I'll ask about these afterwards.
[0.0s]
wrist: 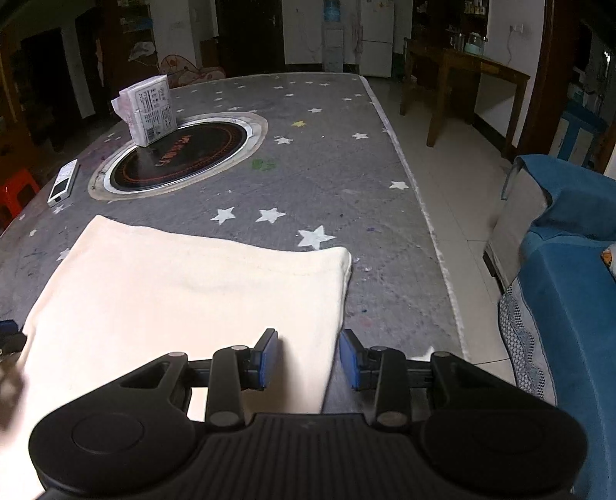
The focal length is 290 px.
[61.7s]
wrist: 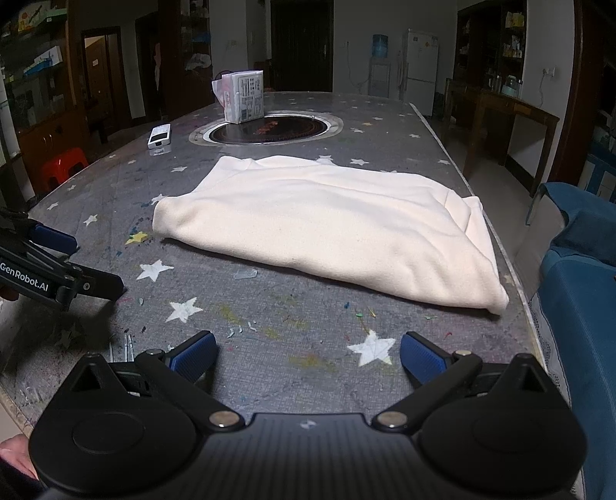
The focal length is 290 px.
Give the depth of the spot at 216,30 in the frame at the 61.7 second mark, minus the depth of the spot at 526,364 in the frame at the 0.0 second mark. 89.1 inches
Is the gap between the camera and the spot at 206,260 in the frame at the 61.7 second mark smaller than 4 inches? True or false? False
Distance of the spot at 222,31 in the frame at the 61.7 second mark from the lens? 116.8 inches
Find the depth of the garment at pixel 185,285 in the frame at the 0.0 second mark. 8.0 inches
